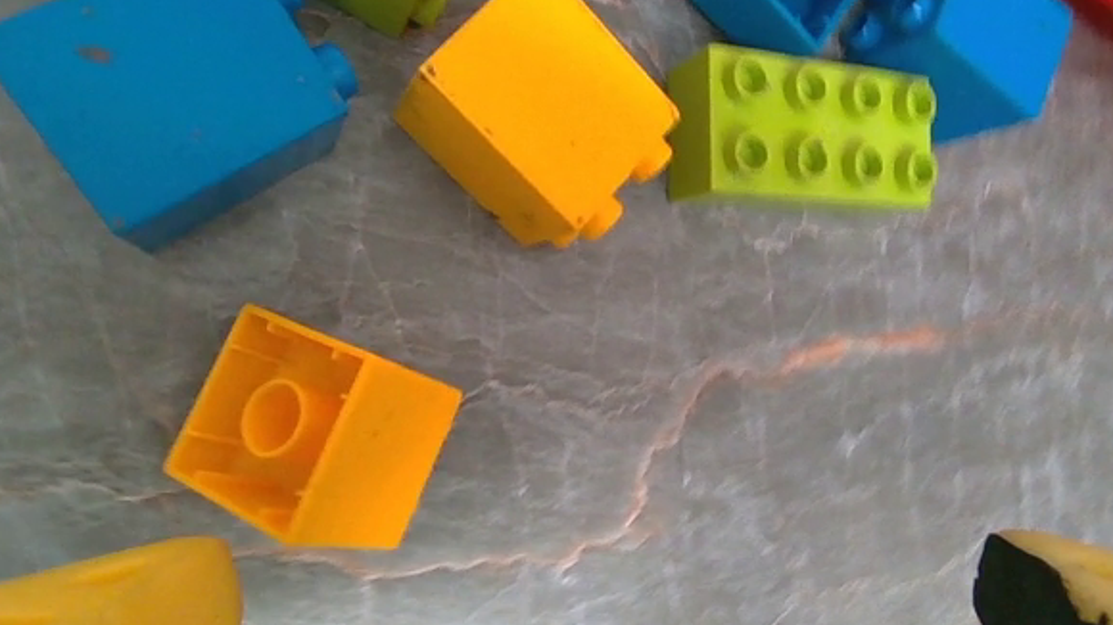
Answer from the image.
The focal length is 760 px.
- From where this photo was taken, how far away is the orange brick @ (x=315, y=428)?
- 12.1cm
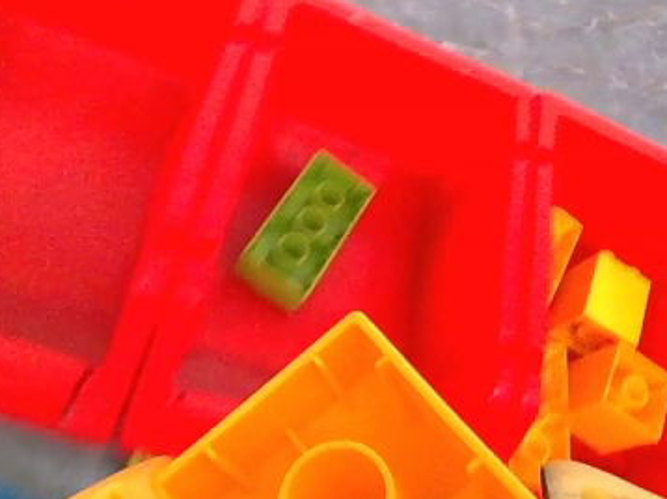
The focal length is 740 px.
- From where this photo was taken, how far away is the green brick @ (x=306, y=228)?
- 31.0cm
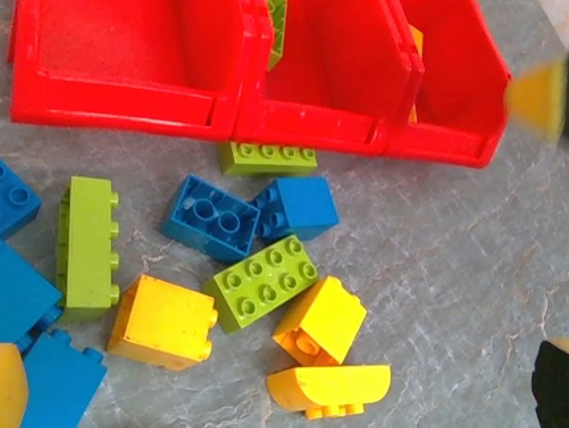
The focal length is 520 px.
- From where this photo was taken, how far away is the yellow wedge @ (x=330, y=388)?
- 26.8cm
